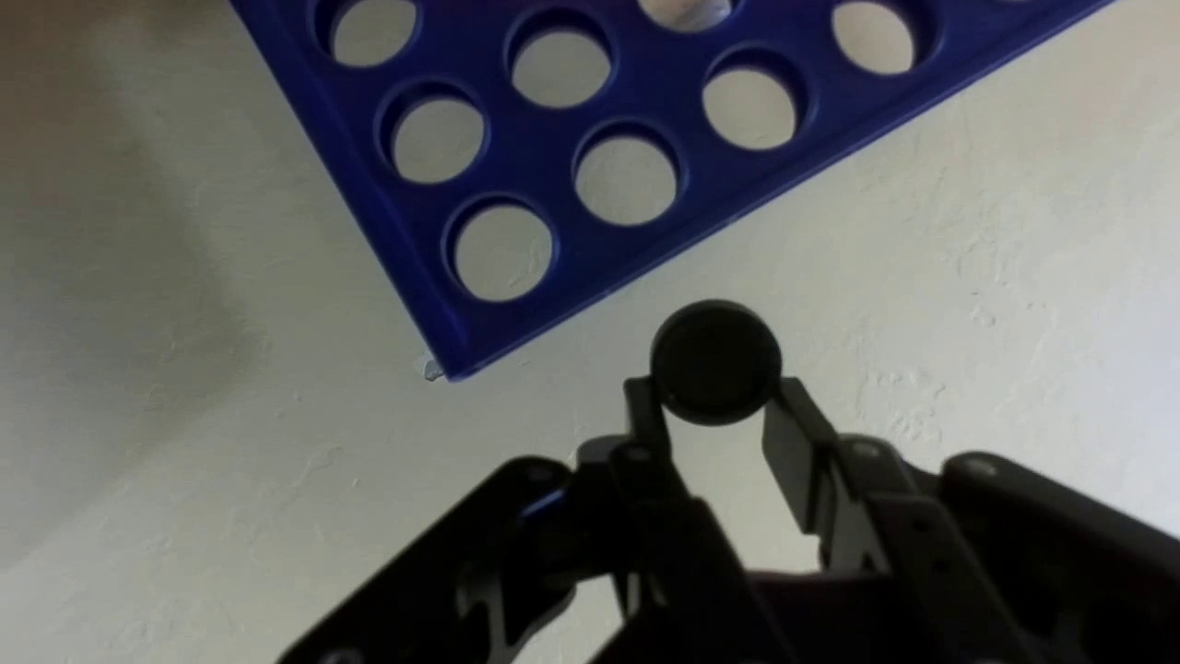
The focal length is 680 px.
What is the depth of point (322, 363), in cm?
30.7
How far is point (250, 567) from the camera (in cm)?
29.7
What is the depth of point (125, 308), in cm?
30.4
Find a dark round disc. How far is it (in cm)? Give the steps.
Location: (714, 349)
Edges: (690, 305), (739, 419)
Size in pixels = sqrt((739 - 690)**2 + (419 - 305)**2) = 124 px
Physical size ~ 3.1 cm
Depth = focal length * physical size / size in pixels = 680 * 3.1 / 124 = 17.0 cm
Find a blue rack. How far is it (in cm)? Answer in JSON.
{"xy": [973, 33], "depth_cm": 16.0}
